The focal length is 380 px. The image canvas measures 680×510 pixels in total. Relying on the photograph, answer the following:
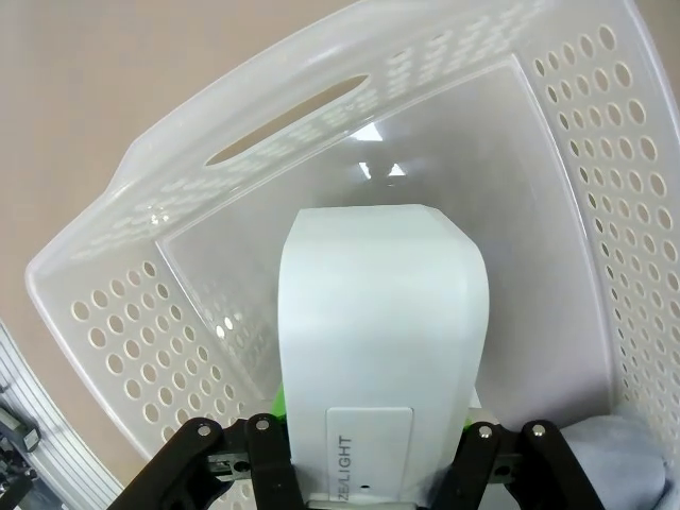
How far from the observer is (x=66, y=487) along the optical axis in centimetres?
49.2

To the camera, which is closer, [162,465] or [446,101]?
[162,465]

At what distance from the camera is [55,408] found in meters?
0.227

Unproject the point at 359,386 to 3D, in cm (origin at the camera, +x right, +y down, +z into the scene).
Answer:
(0.4, 2.6, 7.9)

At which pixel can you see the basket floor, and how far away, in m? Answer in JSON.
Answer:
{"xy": [446, 148], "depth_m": 0.155}

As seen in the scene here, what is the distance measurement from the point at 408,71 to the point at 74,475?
0.727 m

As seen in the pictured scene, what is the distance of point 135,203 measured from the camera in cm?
10.7

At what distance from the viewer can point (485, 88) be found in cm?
14.6

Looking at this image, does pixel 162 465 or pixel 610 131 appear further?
pixel 610 131

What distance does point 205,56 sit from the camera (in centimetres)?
15.3

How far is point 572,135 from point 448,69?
0.186 ft

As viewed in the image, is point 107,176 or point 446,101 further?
point 107,176

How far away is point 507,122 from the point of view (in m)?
0.149

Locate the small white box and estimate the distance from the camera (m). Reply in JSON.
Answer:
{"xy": [377, 340], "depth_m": 0.075}

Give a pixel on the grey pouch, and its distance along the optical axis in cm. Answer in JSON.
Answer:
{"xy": [628, 458], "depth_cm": 13.2}

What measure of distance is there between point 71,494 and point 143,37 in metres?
0.765

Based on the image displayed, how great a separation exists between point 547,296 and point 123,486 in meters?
0.333

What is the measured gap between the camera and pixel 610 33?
0.252 feet

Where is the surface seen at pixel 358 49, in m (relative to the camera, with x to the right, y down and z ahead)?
(0.004, -0.052, 0.084)

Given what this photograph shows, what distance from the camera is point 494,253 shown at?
6.53 inches
